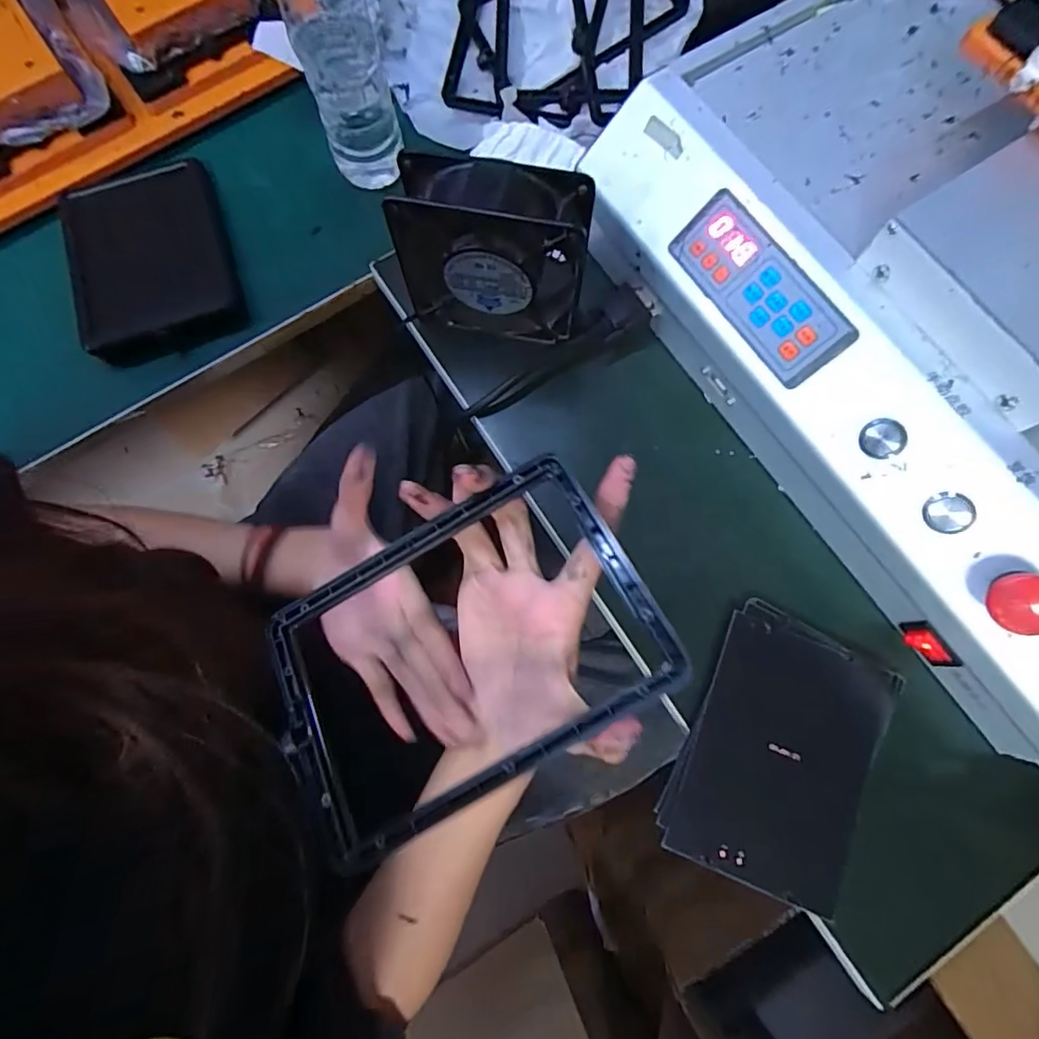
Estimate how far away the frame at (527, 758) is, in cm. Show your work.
Edge pixels: (289, 762), (631, 560)
Actual size: about 17.3 cm
Size in the image = sqrt((631 - 289)^2 + (762 - 560)^2) = 397 px
Focal length: about 540 px
Distance from the camera = focal length * actual size / size in the image = 540 * 17.3 / 397 = 23.5 cm
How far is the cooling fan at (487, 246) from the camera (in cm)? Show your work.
Edge pixels: (384, 219), (587, 252)
Actual size: about 13.9 cm
Size in the image = sqrt((587 - 384)^2 + (252 - 219)^2) = 206 px
Distance from the camera = focal length * actual size / size in the image = 540 * 13.9 / 206 = 36.4 cm
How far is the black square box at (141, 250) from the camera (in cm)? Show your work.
Edge pixels: (126, 175), (177, 352)
Actual size: about 14.9 cm
Size in the image = sqrt((177 - 126)^2 + (352 - 175)^2) = 184 px
Distance from the camera = focal length * actual size / size in the image = 540 * 14.9 / 184 = 43.7 cm
